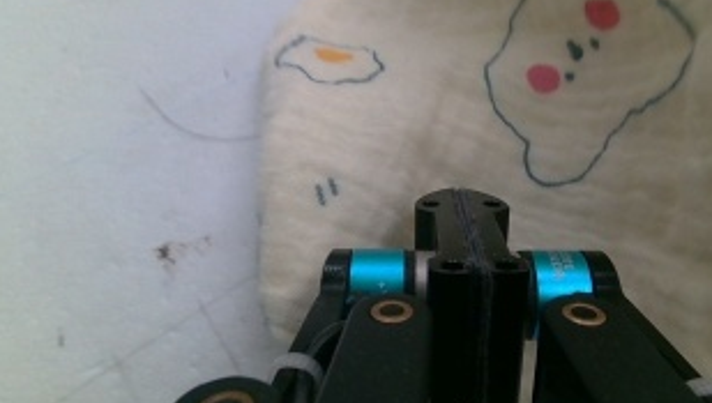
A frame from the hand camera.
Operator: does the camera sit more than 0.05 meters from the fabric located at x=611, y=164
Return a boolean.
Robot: True
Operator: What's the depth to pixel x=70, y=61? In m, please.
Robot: 0.159 meters.
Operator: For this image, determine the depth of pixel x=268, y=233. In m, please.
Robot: 0.116 meters.
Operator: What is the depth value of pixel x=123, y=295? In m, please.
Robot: 0.118 meters.
